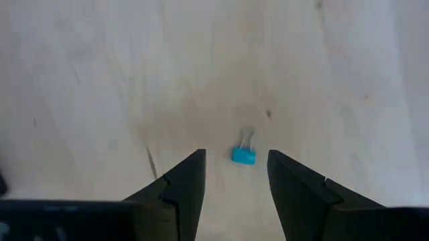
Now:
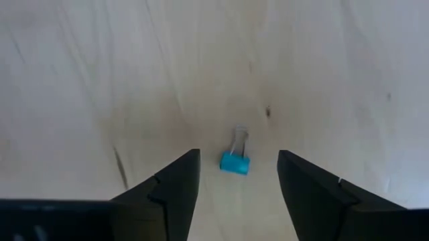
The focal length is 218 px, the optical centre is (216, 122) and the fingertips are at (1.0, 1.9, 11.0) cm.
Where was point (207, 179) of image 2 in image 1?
[220, 169]
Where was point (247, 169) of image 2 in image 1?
[254, 160]
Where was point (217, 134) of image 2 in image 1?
[227, 134]
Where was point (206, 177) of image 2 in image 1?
[220, 168]
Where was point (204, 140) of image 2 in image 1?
[216, 138]
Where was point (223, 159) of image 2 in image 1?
[234, 153]
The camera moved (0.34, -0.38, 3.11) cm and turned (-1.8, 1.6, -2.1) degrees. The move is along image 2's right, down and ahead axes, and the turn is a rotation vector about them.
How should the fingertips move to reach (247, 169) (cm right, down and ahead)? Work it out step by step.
In image 1: (254, 160)
Lens distortion: small
With the camera's turn undone = (254, 160) rotated by (1.8, -1.6, 2.1) degrees = (246, 154)
Shift in y = 154 - 169 = -15 px
Pixels from centre = 154 - 122 = 32 px
Depth = (focal length * move down - pixels from centre * move ahead) / shift = (218 * (-0.38) - 32 * 3.11) / (-15) = (-82.84 - 99.52) / (-15) = -182.36 / (-15) = 12.2 cm
Right of the camera = (x - centre x) * depth / focal length = (247 - 216) * 12.2 / 218 = 1.7 cm
Down from the camera = (y - centre y) * depth / focal length = (169 - 122) * 12.2 / 218 = 2.6 cm
Offset = (right, down, depth) - fingertips = (1.7, 2.6, 12.2) - (1.0, 1.9, 11.0) = (0.7, 0.7, 1.2) cm
Between the fingers? maybe
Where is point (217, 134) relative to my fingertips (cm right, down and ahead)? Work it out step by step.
In image 1: (227, 134)
Lens distortion: small
With the camera's turn undone = (227, 134) rotated by (1.8, -1.6, 2.1) degrees = (221, 127)
Shift in y = 127 - 134 = -7 px, too small to triangulate
Depth ≈ 12.8 cm
Right of the camera = (x - centre x) * depth / focal length = (217 - 216) * 12.8 / 218 = 0.1 cm
Down from the camera = (y - centre y) * depth / focal length = (134 - 122) * 12.8 / 218 = 0.7 cm
Offset = (right, down, depth) - fingertips = (0.1, 0.7, 12.8) - (1.0, 1.9, 11.0) = (-0.9, -1.2, 1.8) cm
Between the fingers? no
